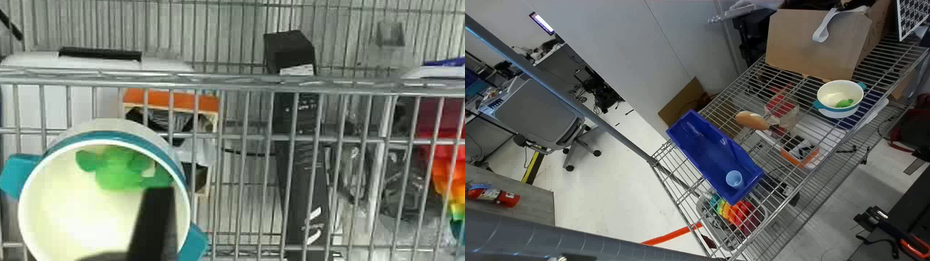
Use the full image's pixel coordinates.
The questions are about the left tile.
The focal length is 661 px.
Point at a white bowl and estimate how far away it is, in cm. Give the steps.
Position in the image: (65, 221)
Opposite edges: (21, 233), (186, 179)
Span in the image = √((186 - 21)² + (233 - 179)²) = 174 px
Physical span ≈ 12.9 cm
Depth = focal length · physical span / span in the image = 661 · 12.9 / 174 = 49.0 cm
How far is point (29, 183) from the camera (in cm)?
47.2
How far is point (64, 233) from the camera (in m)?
0.52
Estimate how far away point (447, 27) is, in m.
1.27
